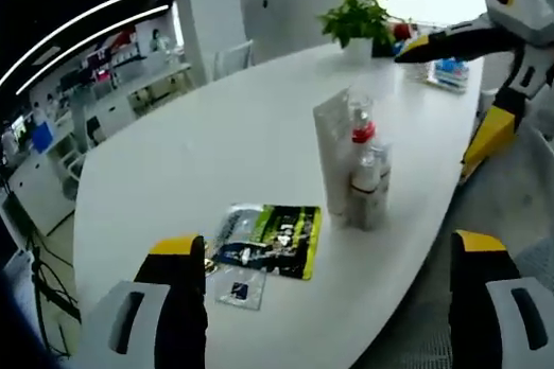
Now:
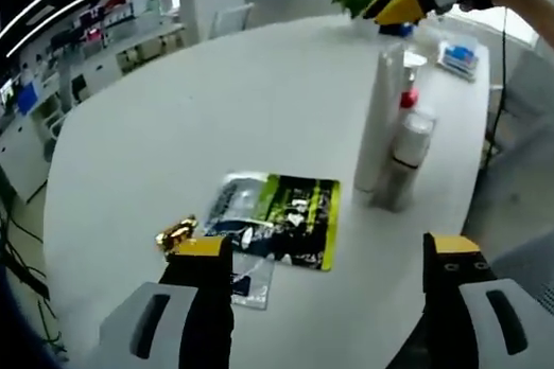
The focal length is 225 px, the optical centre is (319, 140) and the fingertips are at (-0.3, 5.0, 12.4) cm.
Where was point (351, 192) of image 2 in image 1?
[329, 216]
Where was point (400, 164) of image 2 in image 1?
[358, 191]
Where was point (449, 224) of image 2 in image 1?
[419, 240]
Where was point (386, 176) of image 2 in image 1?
[351, 201]
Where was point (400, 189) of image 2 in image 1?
[365, 212]
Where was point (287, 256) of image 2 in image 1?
[276, 269]
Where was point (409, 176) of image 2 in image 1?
[369, 201]
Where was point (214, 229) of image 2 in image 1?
[221, 250]
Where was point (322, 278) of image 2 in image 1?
[304, 285]
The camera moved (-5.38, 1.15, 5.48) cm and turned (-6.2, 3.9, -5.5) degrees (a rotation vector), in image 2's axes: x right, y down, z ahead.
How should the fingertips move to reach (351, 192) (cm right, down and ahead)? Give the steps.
Same point in image 1: (329, 216)
Lens distortion: small
Corrected for the turn = (329, 216) rotated by (6.2, -3.9, 5.5) degrees = (308, 190)
Parallax in x = 308 - 351 = -43 px
Pixels from centre = 308 - 319 = -11 px
Depth = (focal length * move right - pixels from centre * move ahead) / parallax = (225 * (-5.38) - (-11) * 5.48) / (-43) = (-1210.5 - (-60.28)) / (-43) = -1150.22 / (-43) = 26.7 cm
Right of the camera ≈ 4.0 cm
Down from the camera ≈ 6.3 cm
From the fingertips = (right, down, depth) - fingertips = (4.0, 6.3, 26.7) - (-0.3, 5.0, 12.4) = (4.3, 1.3, 14.3) cm
Between the fingers? no
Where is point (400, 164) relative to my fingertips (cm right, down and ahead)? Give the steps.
Same point in image 1: (358, 191)
Lens distortion: small
Corrected for the turn = (358, 191) rotated by (6.2, -3.9, 5.5) degrees = (338, 168)
Parallax in x = 338 - 400 = -62 px
Pixels from centre = 338 - 319 = 19 px
Depth = (focal length * move right - pixels from centre * move ahead) / parallax = (225 * (-5.38) - 19 * 5.48) / (-62) = (-1210.5 - 104.12) / (-62) = -1314.62 / (-62) = 21.2 cm
Right of the camera ≈ 8.0 cm
Down from the camera ≈ 2.4 cm
From the fingertips = (right, down, depth) - fingertips = (8.0, 2.4, 21.2) - (-0.3, 5.0, 12.4) = (8.3, -2.6, 8.8) cm
Between the fingers? no
